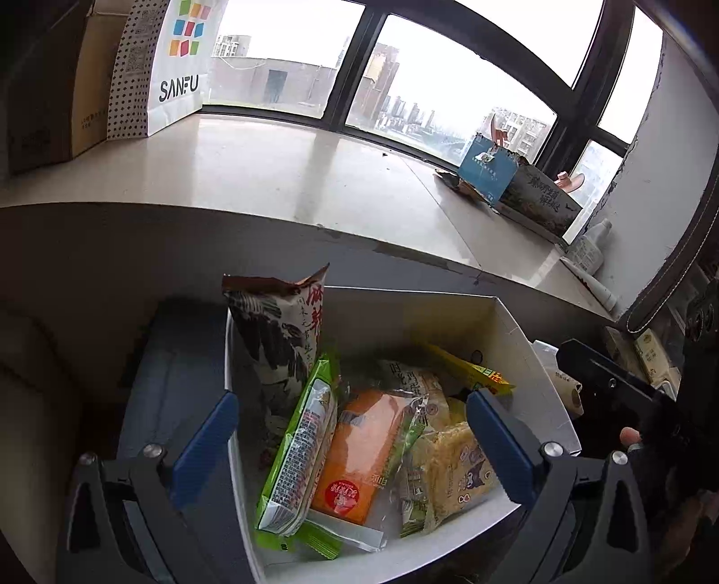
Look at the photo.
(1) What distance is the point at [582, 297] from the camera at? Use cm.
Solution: It's roughly 44.8 cm from the lens.
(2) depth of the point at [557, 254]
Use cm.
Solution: Approximately 59.4 cm.
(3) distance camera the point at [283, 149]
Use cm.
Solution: It's 40.0 cm away.
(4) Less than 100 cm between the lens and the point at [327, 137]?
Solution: yes
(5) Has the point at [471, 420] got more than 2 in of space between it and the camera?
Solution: yes
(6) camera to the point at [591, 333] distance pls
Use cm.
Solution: It's about 46.9 cm away.
